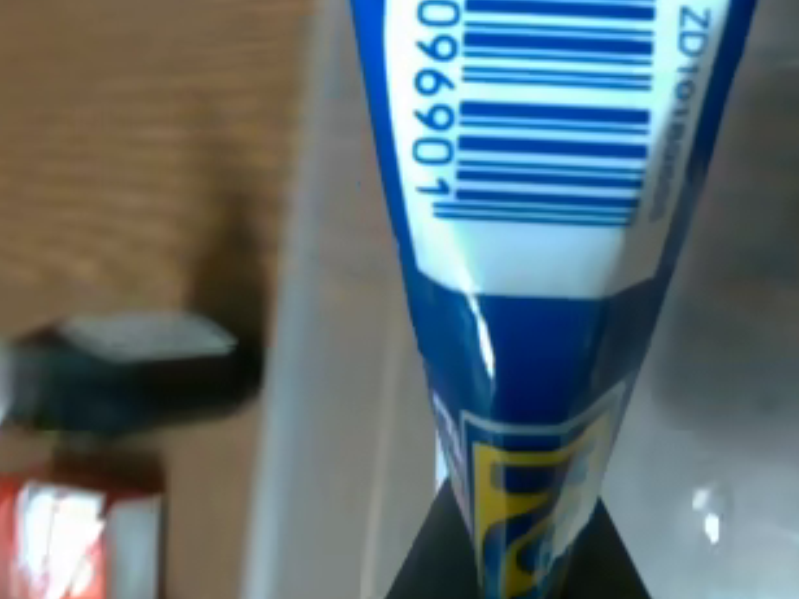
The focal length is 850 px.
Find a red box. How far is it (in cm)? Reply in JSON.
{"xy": [73, 530], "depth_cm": 32.1}
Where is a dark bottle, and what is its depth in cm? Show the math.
Position in the image: (102, 377)
Endpoints: (63, 321), (73, 435)
Span in pixels = sqrt((73 - 63)^2 + (435 - 321)^2) = 114 px
True span ≈ 3.7 cm
Distance = focal length * true span / span in pixels = 850 * 3.7 / 114 = 27.6 cm
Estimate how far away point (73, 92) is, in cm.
39.4
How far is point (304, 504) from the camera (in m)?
0.302
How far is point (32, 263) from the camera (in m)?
0.404
